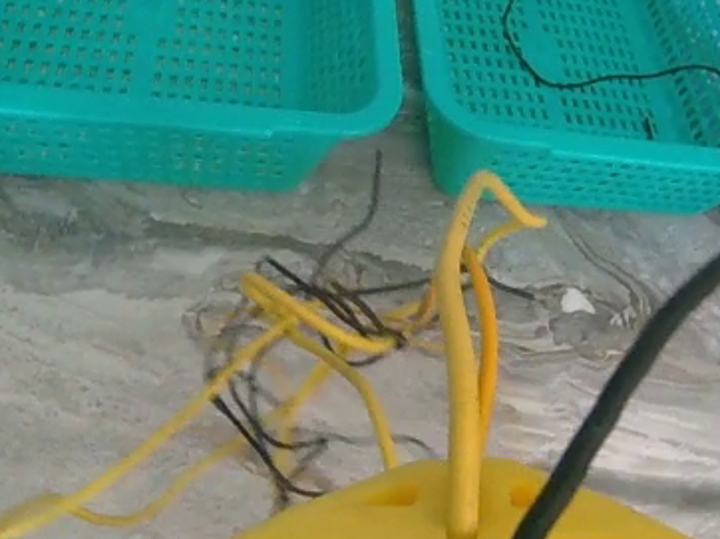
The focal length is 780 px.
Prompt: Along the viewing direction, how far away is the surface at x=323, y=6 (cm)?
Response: 49.6 cm

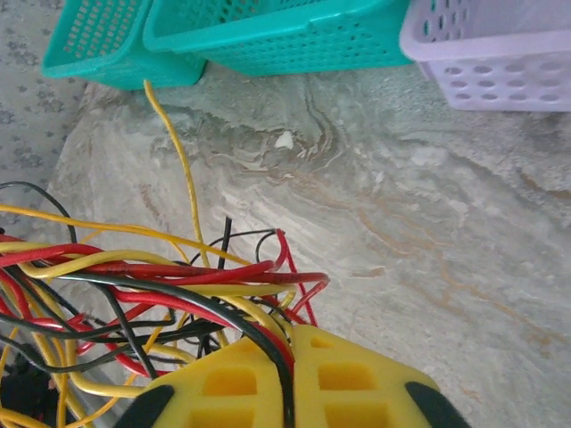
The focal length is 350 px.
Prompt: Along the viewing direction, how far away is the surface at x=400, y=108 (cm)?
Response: 26.6 cm

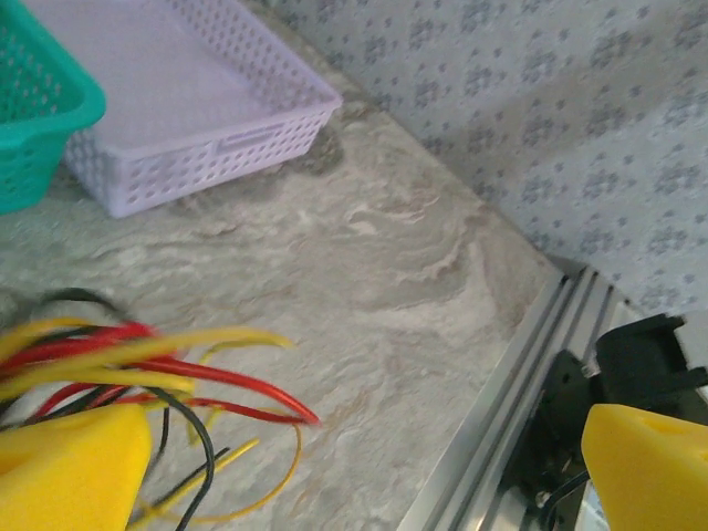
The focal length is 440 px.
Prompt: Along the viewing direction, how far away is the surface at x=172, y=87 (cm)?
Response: 47.6 cm

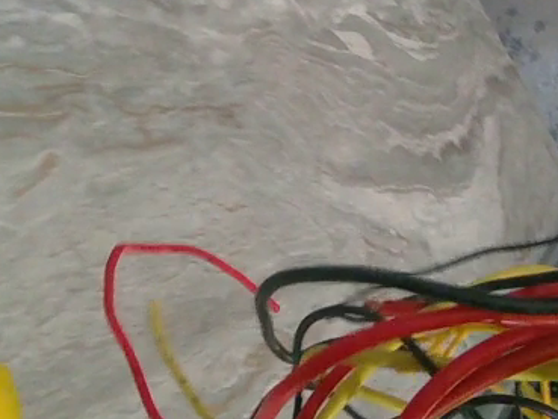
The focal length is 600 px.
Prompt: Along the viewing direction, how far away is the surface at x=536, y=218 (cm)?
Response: 47.8 cm

